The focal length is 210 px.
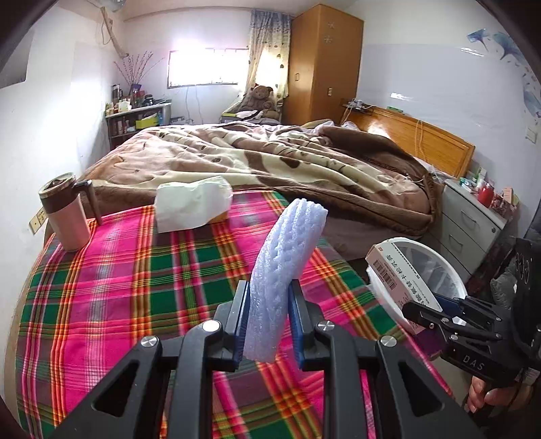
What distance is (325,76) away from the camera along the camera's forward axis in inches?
62.37

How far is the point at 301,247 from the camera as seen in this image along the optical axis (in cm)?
12.4

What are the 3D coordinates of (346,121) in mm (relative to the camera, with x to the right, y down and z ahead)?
(779, -1110, 1748)

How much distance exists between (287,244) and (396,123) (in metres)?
1.810

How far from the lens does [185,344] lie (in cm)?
6.5

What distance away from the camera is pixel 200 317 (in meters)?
0.227

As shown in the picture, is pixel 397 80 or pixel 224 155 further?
pixel 397 80

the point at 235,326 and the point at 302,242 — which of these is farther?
the point at 302,242

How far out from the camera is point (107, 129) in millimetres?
1571

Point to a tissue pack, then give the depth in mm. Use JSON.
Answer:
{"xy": [193, 202], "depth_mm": 339}

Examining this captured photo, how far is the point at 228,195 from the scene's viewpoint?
1.225 feet

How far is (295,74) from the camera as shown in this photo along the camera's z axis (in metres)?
1.883

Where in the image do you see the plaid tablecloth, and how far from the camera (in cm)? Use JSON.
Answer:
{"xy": [135, 287], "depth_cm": 24.4}

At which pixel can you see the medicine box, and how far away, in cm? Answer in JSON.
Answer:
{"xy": [398, 277], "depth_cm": 17.0}

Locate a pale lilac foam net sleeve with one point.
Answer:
(286, 266)

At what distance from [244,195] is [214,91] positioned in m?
2.408

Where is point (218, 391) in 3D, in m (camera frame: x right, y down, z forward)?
(-0.049, 0.158, 0.159)

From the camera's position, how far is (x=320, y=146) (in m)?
1.006

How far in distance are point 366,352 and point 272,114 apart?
2647 mm

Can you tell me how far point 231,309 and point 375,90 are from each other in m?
2.283

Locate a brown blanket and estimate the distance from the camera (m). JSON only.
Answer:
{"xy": [271, 158], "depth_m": 0.784}

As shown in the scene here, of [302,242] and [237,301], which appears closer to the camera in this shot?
[237,301]
